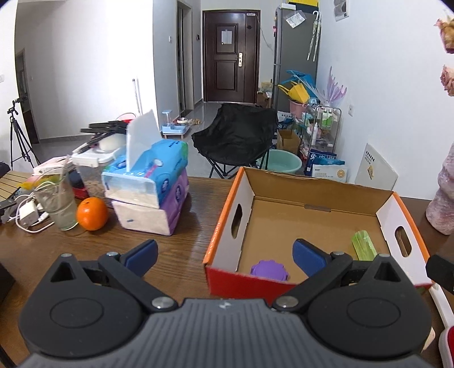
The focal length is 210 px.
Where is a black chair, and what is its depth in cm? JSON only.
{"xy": [238, 136], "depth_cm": 155.9}
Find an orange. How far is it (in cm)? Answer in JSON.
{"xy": [92, 213], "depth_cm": 31.9}
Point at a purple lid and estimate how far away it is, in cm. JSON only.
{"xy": [269, 270], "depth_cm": 26.5}
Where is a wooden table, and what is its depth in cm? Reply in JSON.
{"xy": [184, 249], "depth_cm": 32.0}
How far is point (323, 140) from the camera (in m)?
1.75
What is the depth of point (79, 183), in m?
0.38
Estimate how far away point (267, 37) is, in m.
3.36
